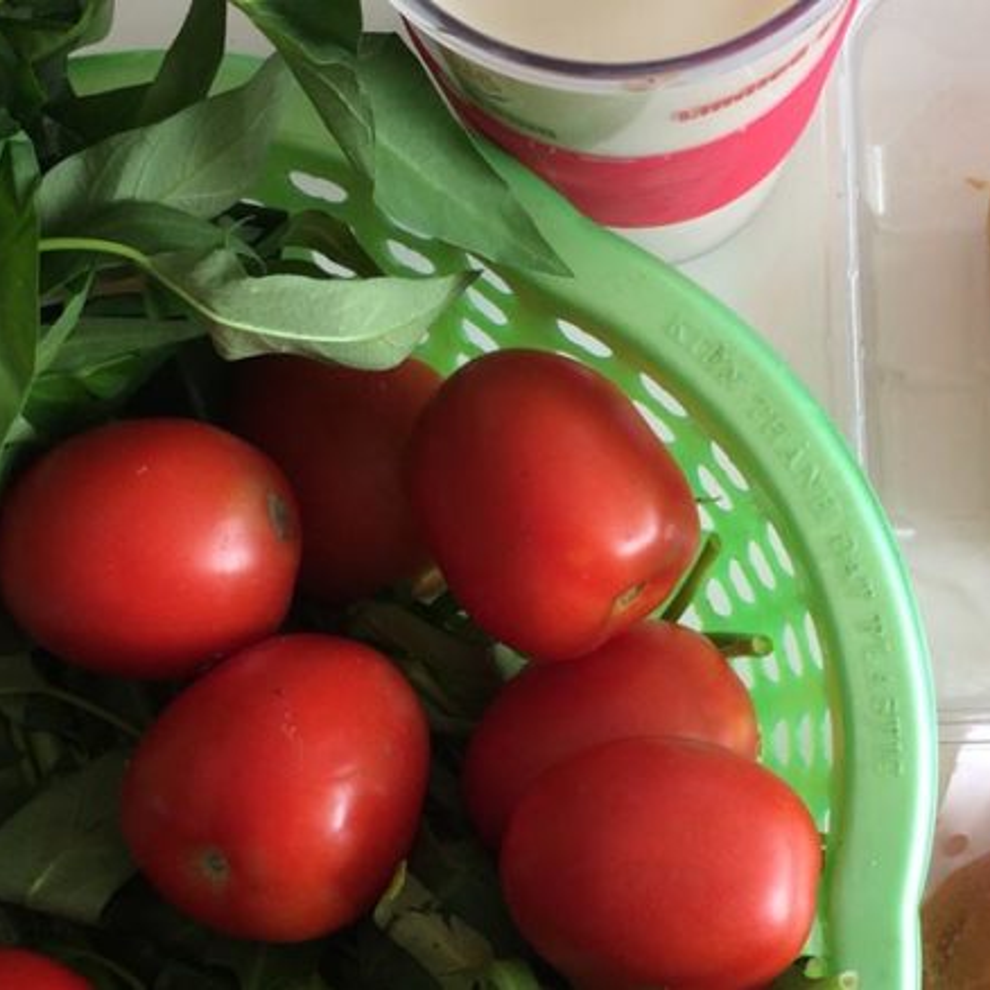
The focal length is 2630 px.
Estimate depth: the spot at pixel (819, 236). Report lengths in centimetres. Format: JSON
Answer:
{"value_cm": 57.9}
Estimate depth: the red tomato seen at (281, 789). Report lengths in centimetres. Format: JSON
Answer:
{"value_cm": 40.8}
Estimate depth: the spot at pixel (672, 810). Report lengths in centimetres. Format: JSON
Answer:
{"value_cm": 40.1}
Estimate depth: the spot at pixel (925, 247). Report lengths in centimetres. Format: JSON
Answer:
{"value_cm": 58.5}
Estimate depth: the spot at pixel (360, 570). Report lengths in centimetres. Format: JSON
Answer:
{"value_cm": 46.9}
